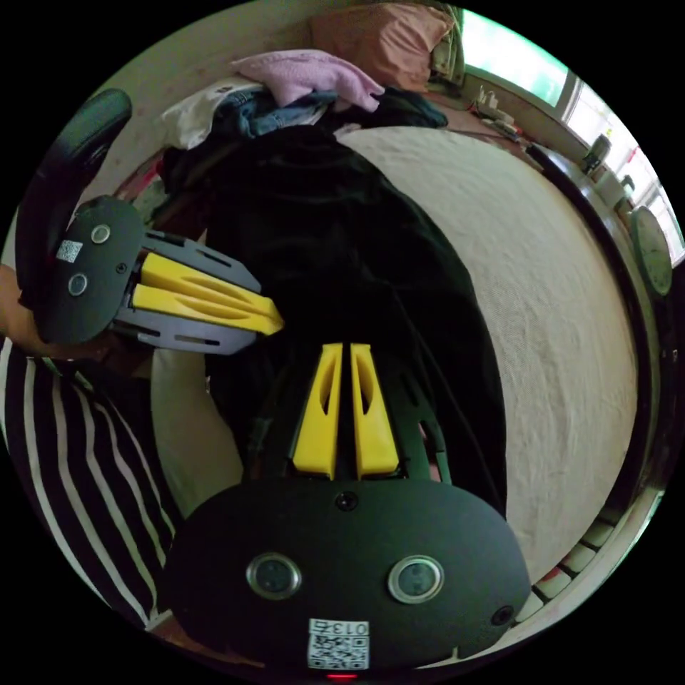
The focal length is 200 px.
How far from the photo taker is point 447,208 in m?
0.214

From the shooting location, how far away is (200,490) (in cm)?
17.4

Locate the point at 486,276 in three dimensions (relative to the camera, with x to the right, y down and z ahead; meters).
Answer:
(0.172, -0.086, 0.195)

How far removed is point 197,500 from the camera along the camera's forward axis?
6.83 inches

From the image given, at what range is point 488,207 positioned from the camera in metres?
0.211

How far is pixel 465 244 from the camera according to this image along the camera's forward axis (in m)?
0.203

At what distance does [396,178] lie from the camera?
0.229m

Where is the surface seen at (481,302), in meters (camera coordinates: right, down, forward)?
(0.156, -0.052, 0.191)

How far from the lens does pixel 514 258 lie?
195 millimetres

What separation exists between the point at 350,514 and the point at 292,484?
1.8cm

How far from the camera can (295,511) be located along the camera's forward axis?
41mm

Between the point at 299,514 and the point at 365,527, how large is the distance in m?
0.017
